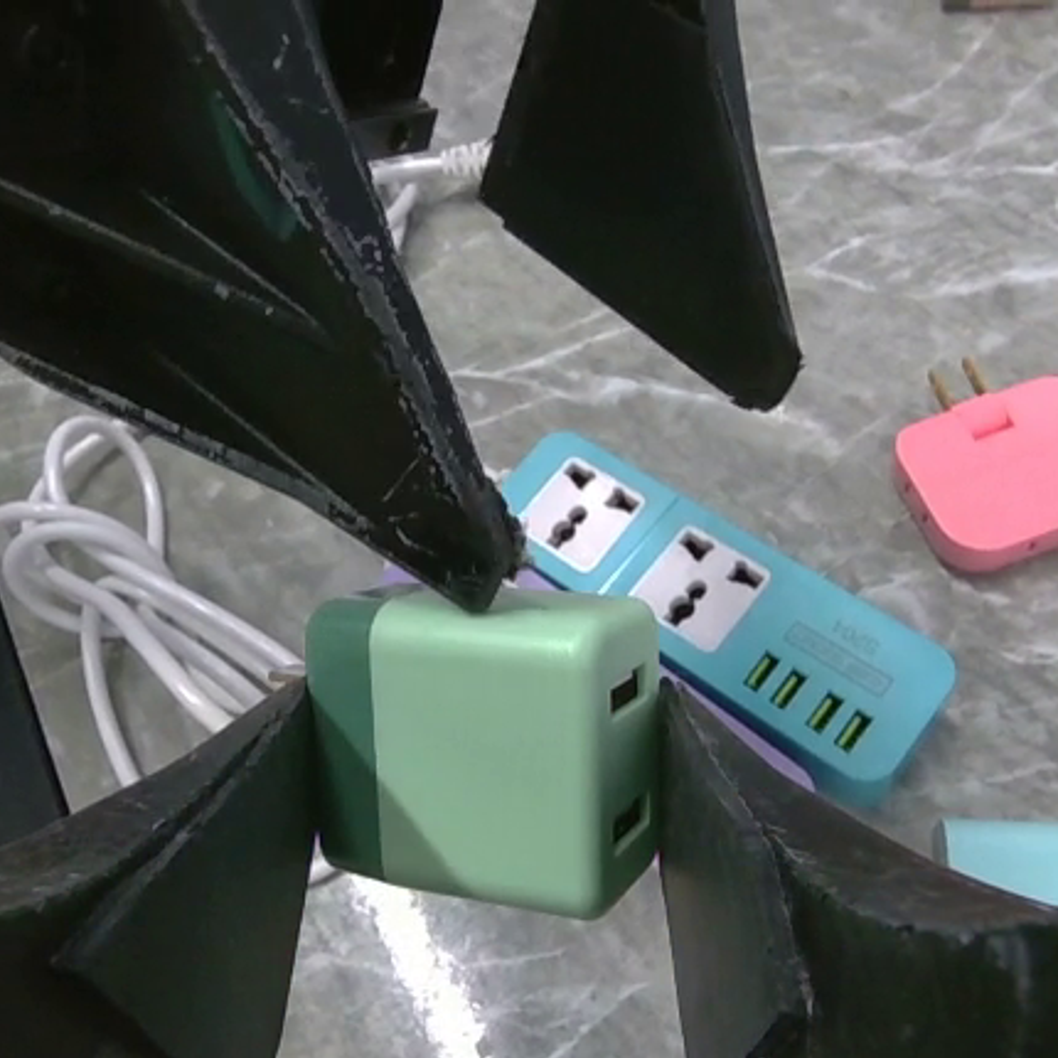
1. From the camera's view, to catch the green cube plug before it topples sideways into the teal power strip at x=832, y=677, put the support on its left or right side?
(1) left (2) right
2
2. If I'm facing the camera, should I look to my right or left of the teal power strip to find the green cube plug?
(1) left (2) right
2
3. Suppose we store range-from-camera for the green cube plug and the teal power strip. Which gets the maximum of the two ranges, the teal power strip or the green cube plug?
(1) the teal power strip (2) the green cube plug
1
